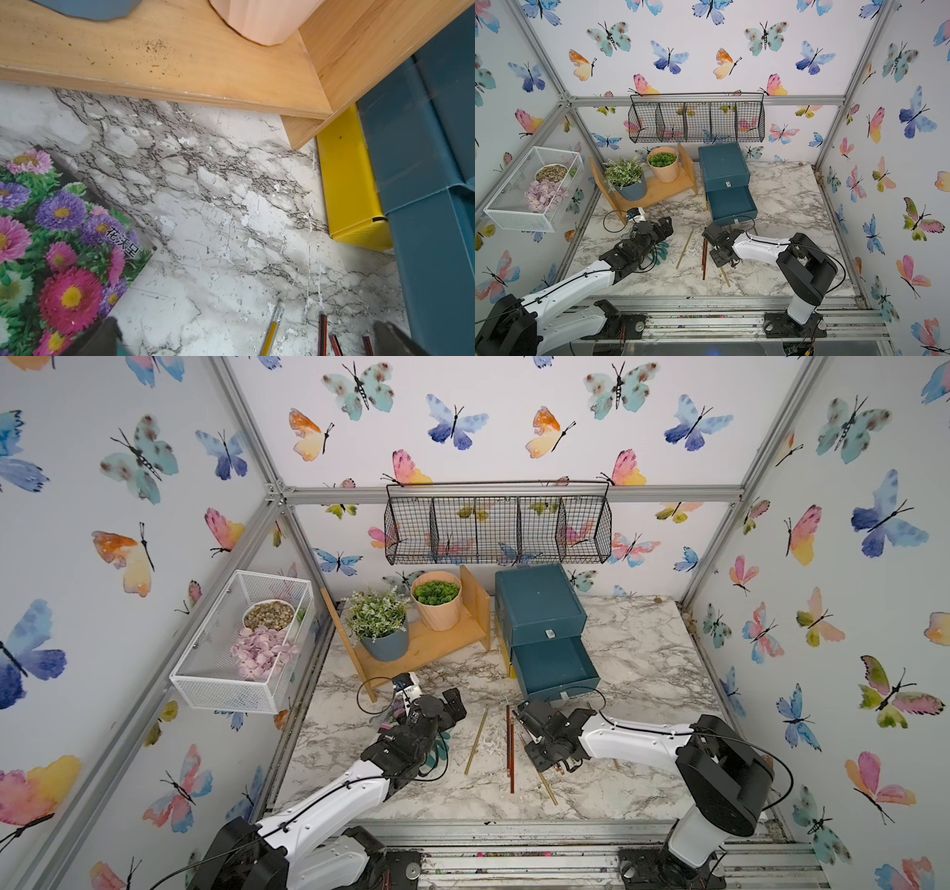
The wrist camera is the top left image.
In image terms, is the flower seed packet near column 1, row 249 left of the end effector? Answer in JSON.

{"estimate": true}

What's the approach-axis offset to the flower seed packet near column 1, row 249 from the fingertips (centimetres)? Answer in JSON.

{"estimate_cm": 6.3}

